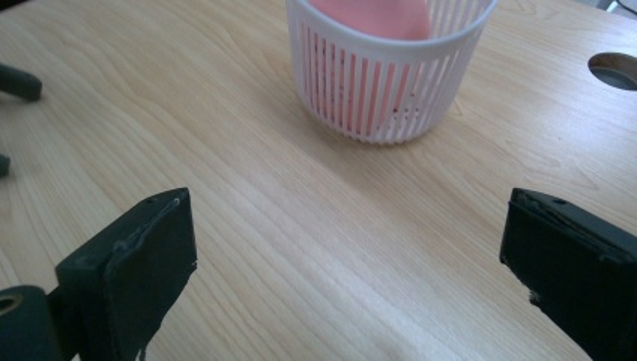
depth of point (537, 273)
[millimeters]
77
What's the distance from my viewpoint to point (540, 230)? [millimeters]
76
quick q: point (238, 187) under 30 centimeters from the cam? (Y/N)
Y
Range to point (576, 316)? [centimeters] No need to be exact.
7
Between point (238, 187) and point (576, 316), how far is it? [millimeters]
194
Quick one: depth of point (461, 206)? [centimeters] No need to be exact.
21
